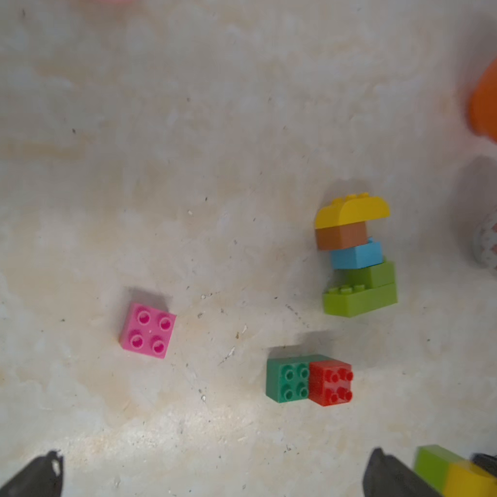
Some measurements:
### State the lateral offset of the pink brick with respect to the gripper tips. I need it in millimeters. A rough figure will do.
It comes to 41 mm to the left.

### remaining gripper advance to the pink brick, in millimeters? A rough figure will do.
Approximately 131 mm.

